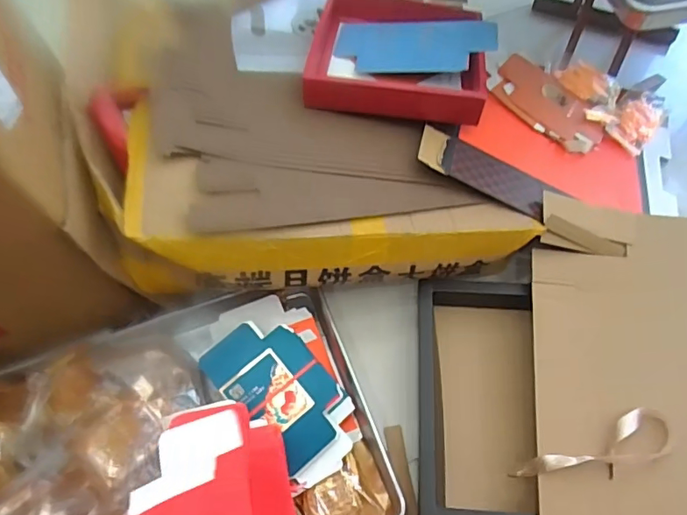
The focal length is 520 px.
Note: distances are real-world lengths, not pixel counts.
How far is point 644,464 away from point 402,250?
410mm

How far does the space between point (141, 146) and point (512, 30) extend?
0.987 meters

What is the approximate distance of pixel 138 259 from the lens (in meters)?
0.731

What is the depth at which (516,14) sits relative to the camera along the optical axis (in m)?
1.265

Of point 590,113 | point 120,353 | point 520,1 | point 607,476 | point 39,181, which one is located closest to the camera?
point 39,181

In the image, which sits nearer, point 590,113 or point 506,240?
point 506,240

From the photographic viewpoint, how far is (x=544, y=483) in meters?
0.649

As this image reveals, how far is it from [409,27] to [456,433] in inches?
28.09

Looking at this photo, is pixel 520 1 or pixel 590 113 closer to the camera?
pixel 590 113

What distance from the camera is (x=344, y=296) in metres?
0.844

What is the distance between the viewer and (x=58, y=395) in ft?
2.470

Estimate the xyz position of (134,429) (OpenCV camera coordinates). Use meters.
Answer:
(-0.270, 0.223, 0.669)

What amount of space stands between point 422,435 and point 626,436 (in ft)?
0.845

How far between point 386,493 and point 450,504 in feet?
0.289

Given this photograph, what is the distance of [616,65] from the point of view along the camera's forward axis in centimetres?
105.1

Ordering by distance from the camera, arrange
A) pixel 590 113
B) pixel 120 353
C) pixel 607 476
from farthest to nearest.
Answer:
pixel 590 113 → pixel 120 353 → pixel 607 476

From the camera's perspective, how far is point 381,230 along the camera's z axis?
2.346 ft

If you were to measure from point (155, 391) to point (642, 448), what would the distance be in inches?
25.37

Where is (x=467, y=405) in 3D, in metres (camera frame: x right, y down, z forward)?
(0.180, 0.216, 0.751)

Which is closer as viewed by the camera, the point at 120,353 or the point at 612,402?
the point at 612,402

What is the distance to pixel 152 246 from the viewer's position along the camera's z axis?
0.647 meters

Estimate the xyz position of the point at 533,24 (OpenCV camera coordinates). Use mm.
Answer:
(453, -555, 1235)

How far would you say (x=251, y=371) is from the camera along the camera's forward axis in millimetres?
731
